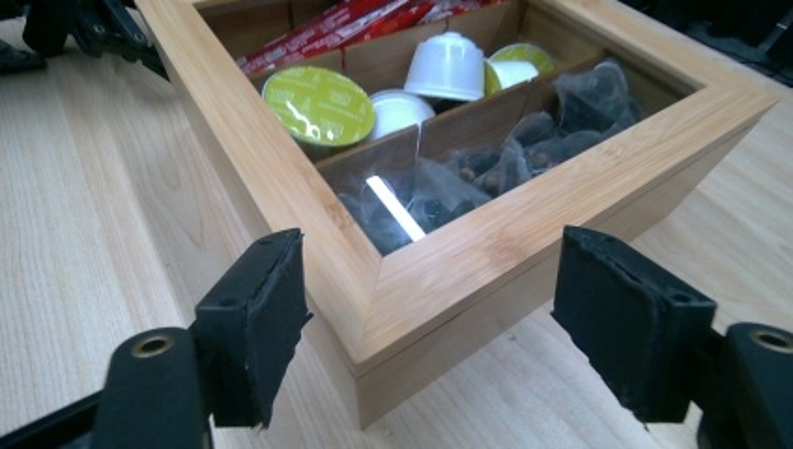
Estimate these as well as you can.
open gripper how much for the cup located at (447, 64), in inches? Reply in plain English.
=> Close to 1.5in.
Need depth of the cup located at (447, 64) from the camera. [inches] Reply in plain English.
=> The cup located at (447, 64) sits about 8.5in away.
How far is the lid located at (320, 105) away from the cup located at (447, 64), in inches? Reply in plain English.
=> It comes to 2.9in.
